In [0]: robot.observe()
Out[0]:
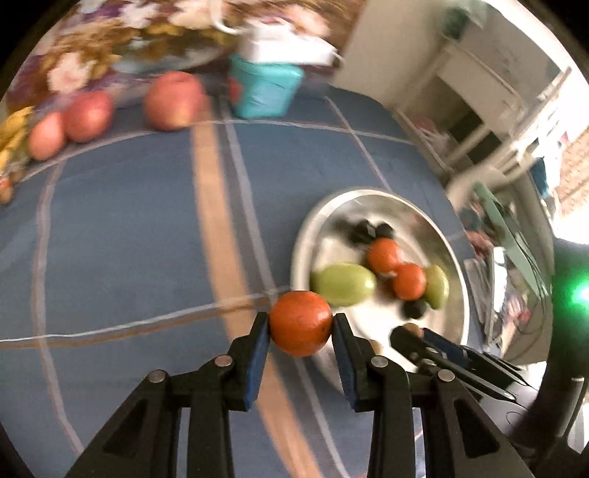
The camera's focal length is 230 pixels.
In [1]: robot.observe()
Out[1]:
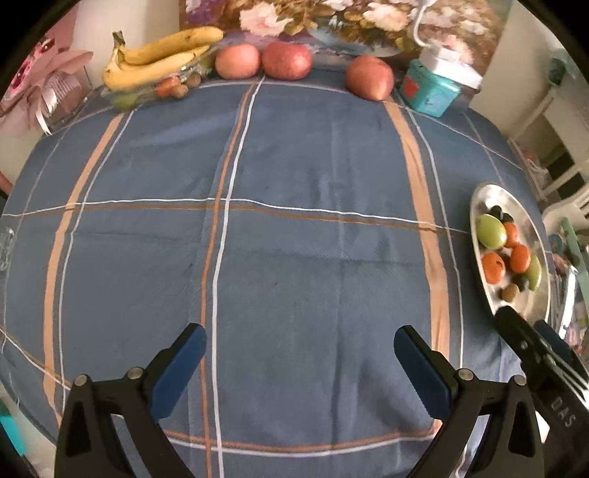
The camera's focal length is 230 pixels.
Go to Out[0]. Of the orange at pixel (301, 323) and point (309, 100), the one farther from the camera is point (309, 100).
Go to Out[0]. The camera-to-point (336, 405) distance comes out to 17 cm.
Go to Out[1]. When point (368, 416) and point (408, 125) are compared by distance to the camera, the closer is point (368, 416).
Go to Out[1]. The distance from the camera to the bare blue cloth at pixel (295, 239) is 19 cm.
